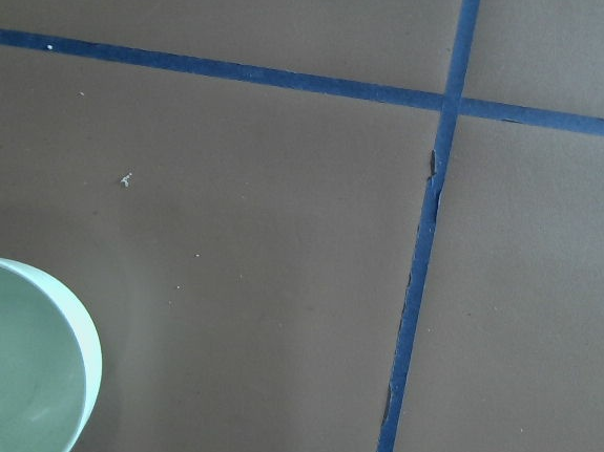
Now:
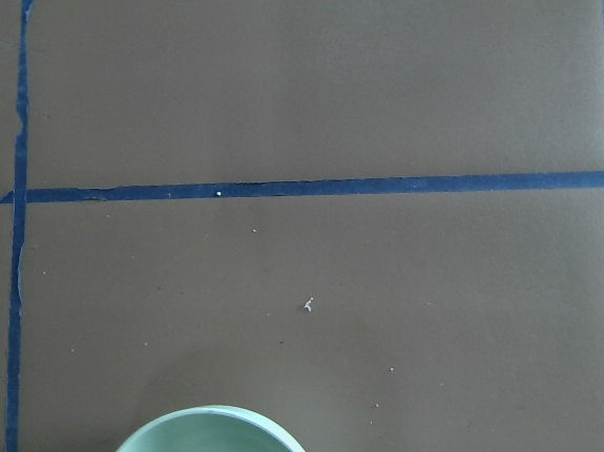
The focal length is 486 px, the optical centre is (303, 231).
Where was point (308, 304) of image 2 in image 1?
[125, 179]
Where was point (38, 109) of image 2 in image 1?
out of view
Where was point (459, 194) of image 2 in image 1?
[292, 92]
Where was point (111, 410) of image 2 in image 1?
out of view
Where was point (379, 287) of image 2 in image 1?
[198, 174]
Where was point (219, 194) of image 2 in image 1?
[49, 48]
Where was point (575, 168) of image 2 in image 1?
[409, 85]
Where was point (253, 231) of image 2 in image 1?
[80, 94]
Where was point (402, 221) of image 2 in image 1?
[232, 110]
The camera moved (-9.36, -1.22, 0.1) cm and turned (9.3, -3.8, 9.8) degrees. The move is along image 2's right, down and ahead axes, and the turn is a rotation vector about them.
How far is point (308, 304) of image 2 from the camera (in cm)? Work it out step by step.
In image 1: (125, 179)
Lens distortion: small
Corrected for the turn = (125, 179) rotated by (-9.3, 3.8, -9.8) degrees = (161, 286)
Shift in x = 161 - 308 = -147 px
Pixels from centre = 161 - 303 = -142 px
Depth = (focal length * move right - pixels from centre * move ahead) / shift = (486 * (-9.36) - (-142) * 0.1) / (-147) = (-4548.96 - (-14.2)) / (-147) = -4534.76 / (-147) = 30.8 cm
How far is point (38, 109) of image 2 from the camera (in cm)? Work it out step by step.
In image 1: out of view, so can't triangulate
Depth: about 34.5 cm
